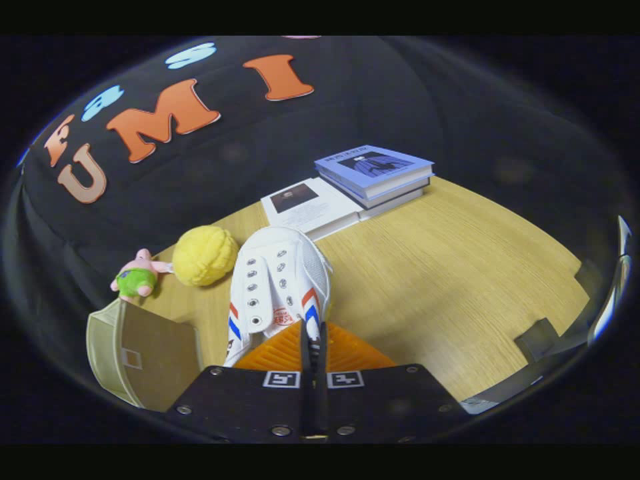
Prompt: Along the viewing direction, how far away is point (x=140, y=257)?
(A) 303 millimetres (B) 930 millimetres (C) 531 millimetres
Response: (C)

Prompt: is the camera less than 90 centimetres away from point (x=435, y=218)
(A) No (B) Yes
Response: (B)

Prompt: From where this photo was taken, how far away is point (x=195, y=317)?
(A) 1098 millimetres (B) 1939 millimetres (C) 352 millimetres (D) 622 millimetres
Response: (C)

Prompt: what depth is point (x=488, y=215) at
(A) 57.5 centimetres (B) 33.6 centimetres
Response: (B)

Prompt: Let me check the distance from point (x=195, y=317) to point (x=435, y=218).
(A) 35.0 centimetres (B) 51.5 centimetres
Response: (B)

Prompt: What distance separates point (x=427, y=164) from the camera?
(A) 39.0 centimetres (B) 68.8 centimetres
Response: (A)

